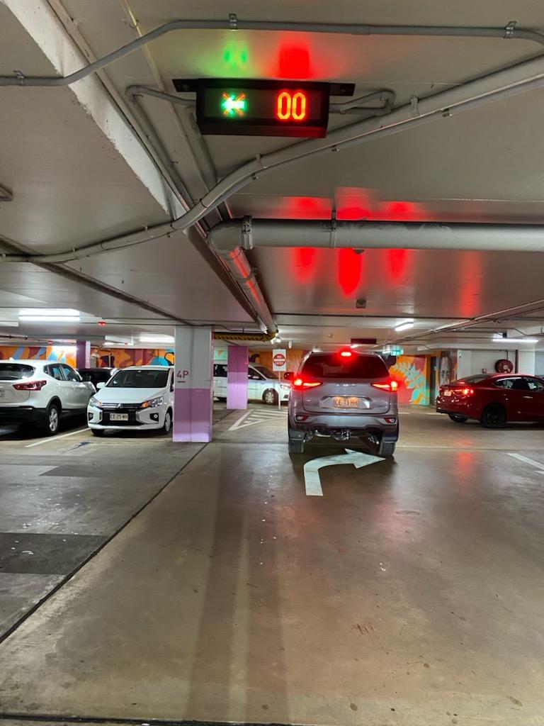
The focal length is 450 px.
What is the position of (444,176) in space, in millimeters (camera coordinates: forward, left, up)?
(3229, -1245, 1347)

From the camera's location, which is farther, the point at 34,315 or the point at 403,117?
the point at 34,315

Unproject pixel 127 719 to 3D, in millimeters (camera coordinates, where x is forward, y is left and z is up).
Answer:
(2027, 653, -1613)

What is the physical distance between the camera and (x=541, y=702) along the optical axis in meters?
2.20

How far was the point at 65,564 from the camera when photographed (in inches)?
140

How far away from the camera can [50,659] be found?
243 centimetres

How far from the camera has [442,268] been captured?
227 inches

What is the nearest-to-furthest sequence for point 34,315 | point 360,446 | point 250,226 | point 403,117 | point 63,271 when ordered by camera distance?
point 403,117 < point 250,226 < point 63,271 < point 360,446 < point 34,315

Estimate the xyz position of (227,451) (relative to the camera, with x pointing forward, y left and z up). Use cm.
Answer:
(870, 86, -172)

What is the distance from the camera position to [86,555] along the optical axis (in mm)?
3727

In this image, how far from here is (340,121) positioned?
2518 mm

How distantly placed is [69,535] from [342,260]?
422 cm

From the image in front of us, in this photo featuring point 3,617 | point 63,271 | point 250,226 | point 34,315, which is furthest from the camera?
point 34,315

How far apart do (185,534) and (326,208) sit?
3250mm

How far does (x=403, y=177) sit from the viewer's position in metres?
3.27

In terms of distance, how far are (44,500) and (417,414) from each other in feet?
49.1

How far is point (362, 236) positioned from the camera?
3889mm

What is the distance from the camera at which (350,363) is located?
24.3 ft

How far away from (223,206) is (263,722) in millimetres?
3522

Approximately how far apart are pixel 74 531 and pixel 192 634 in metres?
2.11

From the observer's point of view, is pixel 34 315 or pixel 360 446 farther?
pixel 34 315

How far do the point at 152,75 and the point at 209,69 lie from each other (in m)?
0.27

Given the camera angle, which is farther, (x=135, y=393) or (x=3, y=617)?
(x=135, y=393)
